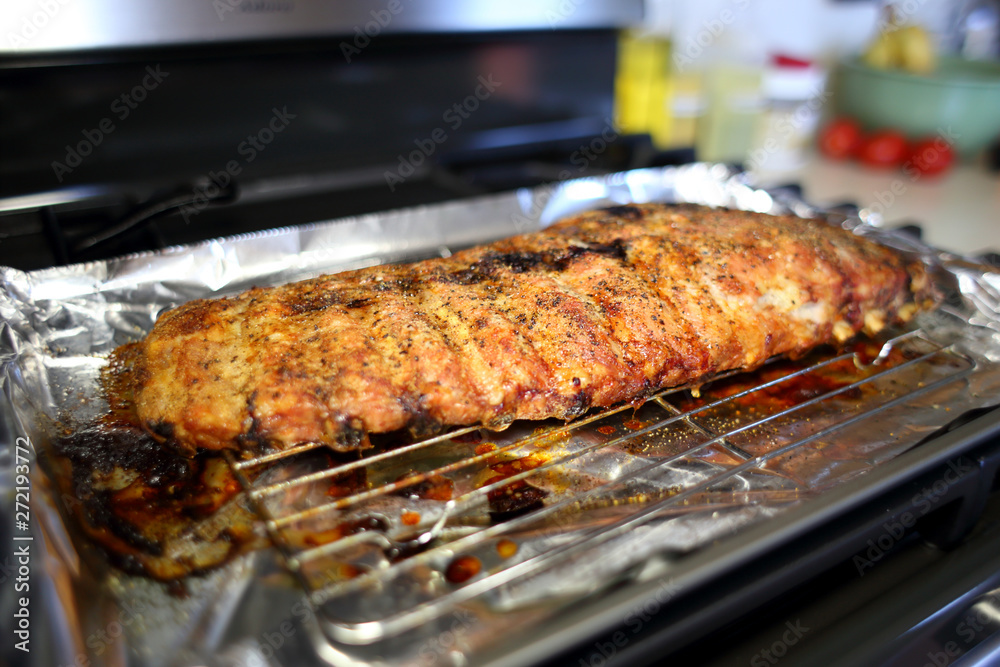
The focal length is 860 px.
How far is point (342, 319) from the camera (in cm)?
39.3
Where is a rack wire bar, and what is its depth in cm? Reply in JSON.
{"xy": [552, 504], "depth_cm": 37.0}
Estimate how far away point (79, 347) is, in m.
0.447
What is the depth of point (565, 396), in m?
0.390
